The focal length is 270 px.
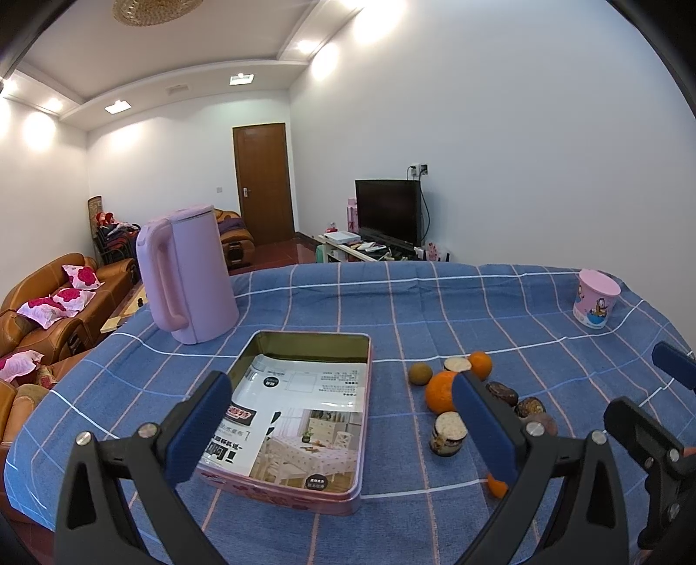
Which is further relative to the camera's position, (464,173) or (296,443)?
(464,173)

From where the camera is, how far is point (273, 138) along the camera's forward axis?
372.8 cm

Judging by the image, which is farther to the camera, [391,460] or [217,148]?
[217,148]

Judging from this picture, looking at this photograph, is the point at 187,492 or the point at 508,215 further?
the point at 508,215

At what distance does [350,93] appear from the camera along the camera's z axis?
203.2 centimetres

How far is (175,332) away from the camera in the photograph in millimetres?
389

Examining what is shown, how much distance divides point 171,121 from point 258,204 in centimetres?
214.9

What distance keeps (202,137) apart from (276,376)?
14.402 feet

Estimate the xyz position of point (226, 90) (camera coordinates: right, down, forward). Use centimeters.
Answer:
(-180.0, -327.9, 296.7)

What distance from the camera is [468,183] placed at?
1.31 meters

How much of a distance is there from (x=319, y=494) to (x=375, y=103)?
2.43 metres

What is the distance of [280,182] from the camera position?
4070 millimetres

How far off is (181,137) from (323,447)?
455.8 centimetres

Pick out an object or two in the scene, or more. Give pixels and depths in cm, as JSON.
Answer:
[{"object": "pink rectangular tin", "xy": [304, 417], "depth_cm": 25.6}, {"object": "pink kettle", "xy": [185, 273], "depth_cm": 35.1}, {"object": "table", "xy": [435, 304], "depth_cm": 44.0}]

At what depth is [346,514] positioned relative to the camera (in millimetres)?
156

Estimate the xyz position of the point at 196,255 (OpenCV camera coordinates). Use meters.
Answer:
(-0.218, -0.063, 0.358)

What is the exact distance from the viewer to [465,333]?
37.6 cm

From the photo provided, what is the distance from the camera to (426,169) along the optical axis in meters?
1.57
